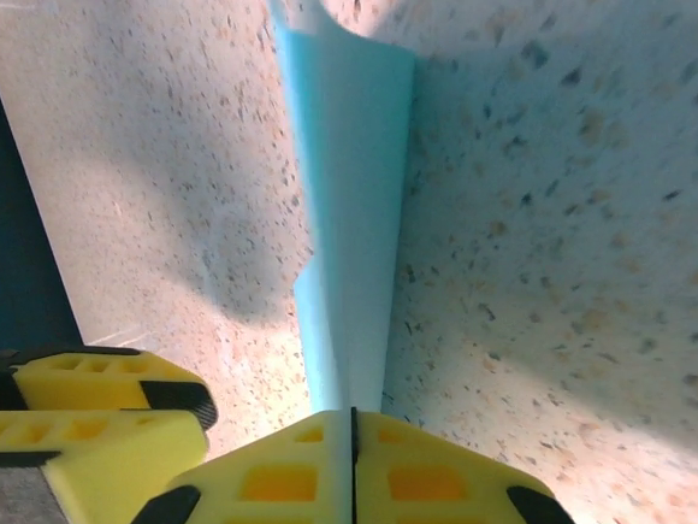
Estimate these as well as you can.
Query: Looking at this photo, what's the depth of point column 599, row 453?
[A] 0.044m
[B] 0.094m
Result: [B] 0.094m
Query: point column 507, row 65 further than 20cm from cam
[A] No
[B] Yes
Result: [A] No
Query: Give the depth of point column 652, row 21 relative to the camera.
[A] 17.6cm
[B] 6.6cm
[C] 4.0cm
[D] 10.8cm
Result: [B] 6.6cm
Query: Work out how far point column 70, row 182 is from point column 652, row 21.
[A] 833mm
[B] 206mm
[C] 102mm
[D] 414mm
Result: [D] 414mm
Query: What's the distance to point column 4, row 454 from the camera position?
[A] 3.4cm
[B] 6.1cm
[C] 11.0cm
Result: [C] 11.0cm
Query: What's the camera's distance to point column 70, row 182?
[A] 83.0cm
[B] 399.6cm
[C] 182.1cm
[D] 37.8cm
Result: [D] 37.8cm
